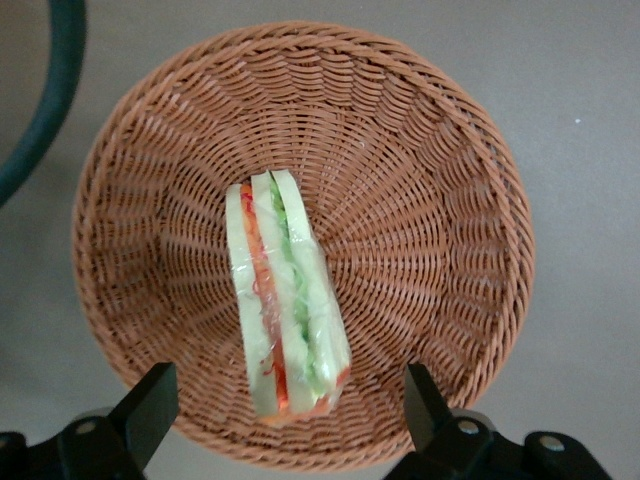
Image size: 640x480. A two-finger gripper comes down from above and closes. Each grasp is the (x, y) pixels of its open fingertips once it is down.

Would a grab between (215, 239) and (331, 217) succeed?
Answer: Yes

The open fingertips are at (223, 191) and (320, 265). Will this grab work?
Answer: No

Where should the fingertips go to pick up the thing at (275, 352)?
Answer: [[221, 356], [371, 301]]

